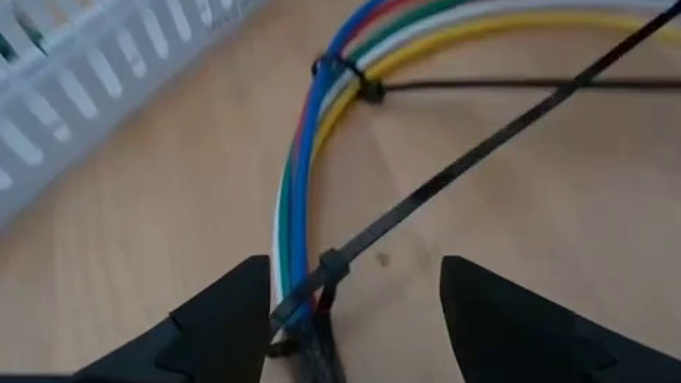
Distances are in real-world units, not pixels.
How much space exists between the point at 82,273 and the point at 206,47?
116mm

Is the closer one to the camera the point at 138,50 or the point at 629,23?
the point at 138,50

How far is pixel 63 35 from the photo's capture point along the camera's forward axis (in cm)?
16.2

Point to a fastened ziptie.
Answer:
[458,167]

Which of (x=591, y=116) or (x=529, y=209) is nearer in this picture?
(x=529, y=209)

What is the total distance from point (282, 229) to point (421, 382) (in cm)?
6.5

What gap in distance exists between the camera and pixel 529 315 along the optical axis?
7.5cm

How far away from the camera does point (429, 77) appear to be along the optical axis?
206mm

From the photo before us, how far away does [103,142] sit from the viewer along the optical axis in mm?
198

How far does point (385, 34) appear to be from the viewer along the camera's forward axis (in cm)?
21.9

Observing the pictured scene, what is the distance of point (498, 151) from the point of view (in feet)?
0.593

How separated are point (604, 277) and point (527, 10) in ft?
0.443

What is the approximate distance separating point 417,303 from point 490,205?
0.150 ft

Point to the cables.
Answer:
[304,205]

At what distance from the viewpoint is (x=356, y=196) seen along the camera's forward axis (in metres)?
0.174

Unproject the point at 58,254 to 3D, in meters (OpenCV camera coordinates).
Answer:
(-0.104, 0.023, 0.169)

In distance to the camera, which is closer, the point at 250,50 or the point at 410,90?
the point at 410,90

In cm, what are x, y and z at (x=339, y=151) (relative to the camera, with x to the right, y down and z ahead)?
(-0.1, -1.6, 18.7)

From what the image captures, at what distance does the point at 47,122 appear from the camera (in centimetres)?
17.1
